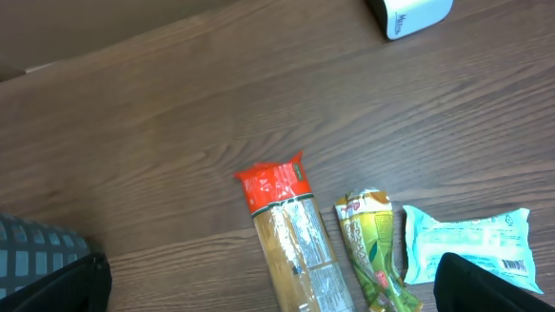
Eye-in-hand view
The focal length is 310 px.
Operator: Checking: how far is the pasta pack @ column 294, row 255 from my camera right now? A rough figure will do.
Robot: I'd estimate 0.35 m.
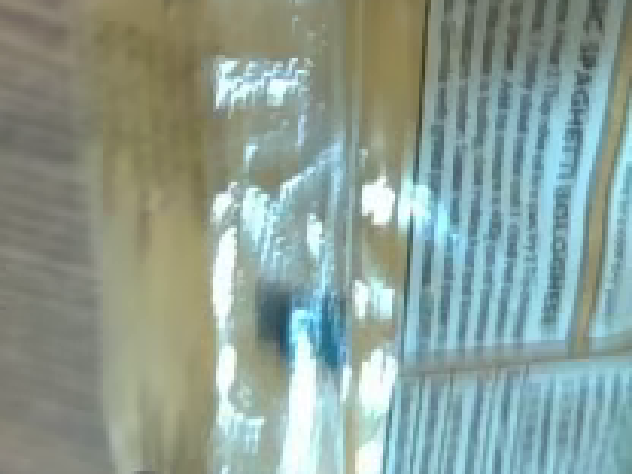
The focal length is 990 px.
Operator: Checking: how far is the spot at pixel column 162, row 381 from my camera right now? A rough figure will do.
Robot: I'd estimate 0.13 m.
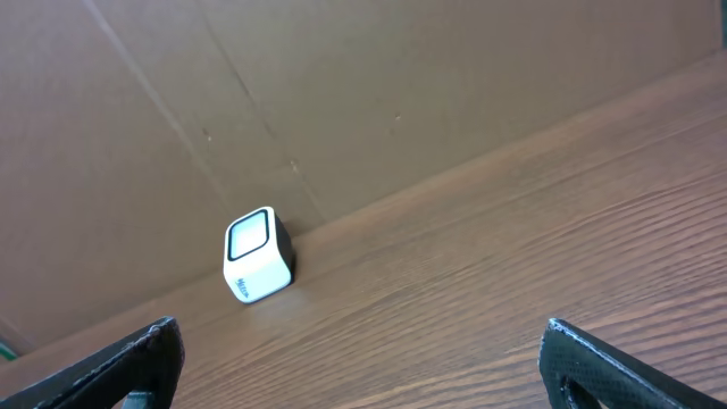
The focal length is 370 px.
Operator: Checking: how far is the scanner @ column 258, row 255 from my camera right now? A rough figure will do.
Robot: I'd estimate 0.53 m.
